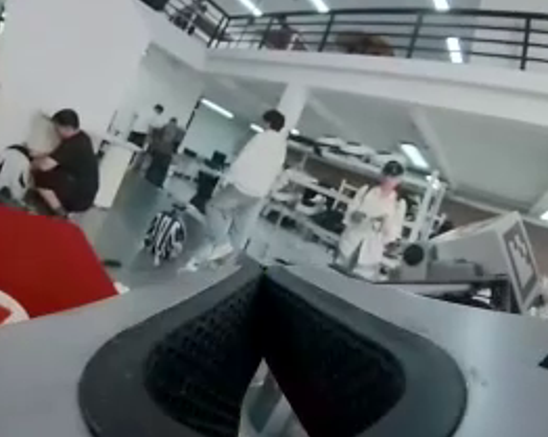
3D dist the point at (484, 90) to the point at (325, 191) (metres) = 1.95
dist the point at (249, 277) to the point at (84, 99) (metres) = 3.53
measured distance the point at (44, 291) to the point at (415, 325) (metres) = 0.62
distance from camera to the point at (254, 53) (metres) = 4.24
